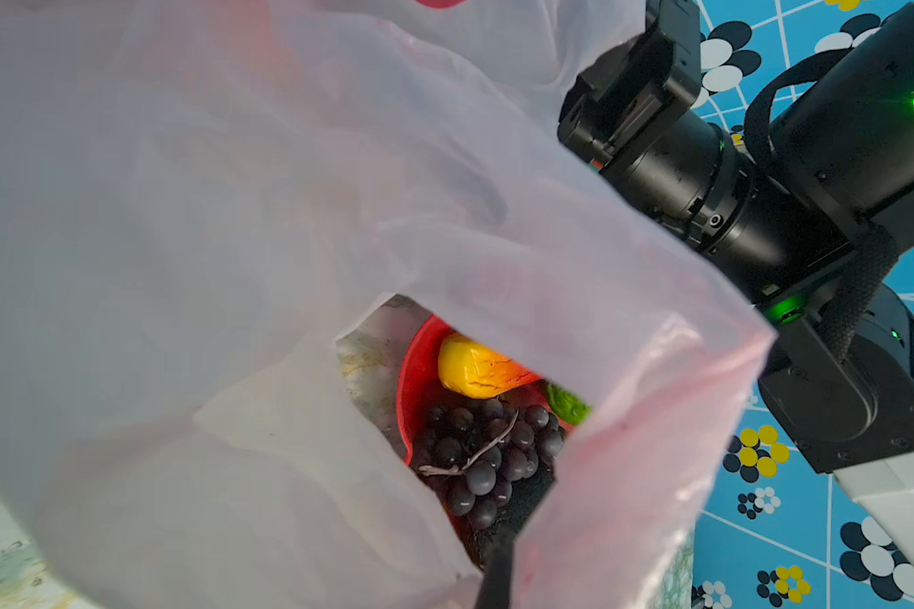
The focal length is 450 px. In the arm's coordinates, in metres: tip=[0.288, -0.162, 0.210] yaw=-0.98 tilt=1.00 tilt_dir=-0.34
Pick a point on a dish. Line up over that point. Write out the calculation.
Dish: pixel (419, 369)
Spot straight below the gripper: (509, 556)
Error right in the image ≈ 0.113 m, ignoring height (the point only appears left of the landing spot because of the viewpoint)
Error up in the image ≈ 0.021 m
Image right, in the arm's axes = (cos(yaw), sin(yaw)) = (cos(-0.98), sin(-0.98)) = (0.557, -0.830)
Image up, in the arm's axes = (-sin(yaw), cos(yaw)) = (0.830, 0.557)
Move = error right × image right + error up × image up = 0.113 × (0.557, -0.830) + 0.021 × (0.830, 0.557) = (0.080, -0.082) m
Target = tip + move = (0.288, -0.162) + (0.080, -0.082) = (0.368, -0.244) m
Distance to move = √(0.080² + (-0.082)²) = 0.115 m
Lined up to begin with (within 0.02 m)? 0.115 ≥ 0.02, so no
